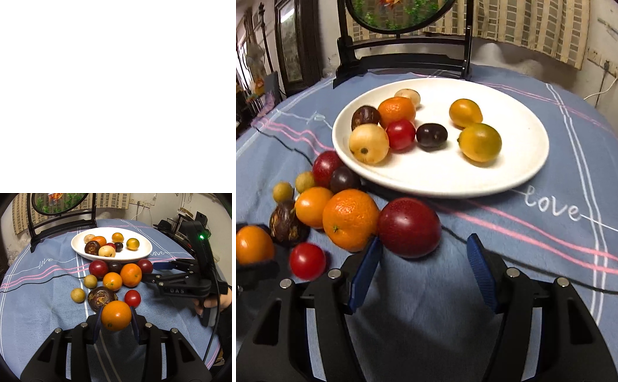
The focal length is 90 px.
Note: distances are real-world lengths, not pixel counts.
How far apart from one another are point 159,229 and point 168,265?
123.3 centimetres

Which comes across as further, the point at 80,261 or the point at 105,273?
the point at 80,261

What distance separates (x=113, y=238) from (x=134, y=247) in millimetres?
78

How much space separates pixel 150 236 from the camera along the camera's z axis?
1.193ft

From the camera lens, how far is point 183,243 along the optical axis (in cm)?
72.0

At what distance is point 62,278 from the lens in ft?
0.535

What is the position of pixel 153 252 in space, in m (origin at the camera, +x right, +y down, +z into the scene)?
(0.131, -0.112, 0.275)

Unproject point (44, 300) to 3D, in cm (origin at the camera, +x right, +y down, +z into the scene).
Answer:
(-14.3, 3.0, 13.4)

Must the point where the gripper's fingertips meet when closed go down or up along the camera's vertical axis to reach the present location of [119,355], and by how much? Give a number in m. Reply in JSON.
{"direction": "down", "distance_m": 0.064}

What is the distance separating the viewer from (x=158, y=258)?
0.256m

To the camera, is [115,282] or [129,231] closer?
[115,282]

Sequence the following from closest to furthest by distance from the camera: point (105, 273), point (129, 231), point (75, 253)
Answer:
point (105, 273) < point (75, 253) < point (129, 231)

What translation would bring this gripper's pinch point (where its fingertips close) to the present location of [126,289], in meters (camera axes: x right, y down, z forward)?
(0.021, -0.026, 0.044)

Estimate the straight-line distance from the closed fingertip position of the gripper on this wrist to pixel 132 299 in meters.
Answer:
0.030

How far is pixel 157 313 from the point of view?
144 millimetres

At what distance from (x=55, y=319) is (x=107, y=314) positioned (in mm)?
98

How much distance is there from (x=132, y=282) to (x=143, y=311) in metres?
0.057

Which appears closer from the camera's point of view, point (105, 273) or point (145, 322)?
point (145, 322)

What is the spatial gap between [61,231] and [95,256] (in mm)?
354

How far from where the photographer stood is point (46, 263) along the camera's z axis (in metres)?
0.183

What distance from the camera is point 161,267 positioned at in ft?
0.652

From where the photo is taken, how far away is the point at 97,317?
0.298ft

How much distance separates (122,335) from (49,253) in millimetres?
317

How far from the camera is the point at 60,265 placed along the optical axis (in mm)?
193

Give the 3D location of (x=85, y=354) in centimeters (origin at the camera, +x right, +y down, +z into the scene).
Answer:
(-2.1, 4.8, 4.6)

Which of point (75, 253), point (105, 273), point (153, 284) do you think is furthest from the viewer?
point (75, 253)

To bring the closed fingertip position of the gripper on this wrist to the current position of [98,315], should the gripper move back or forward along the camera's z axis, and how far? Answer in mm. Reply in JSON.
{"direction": "back", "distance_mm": 37}
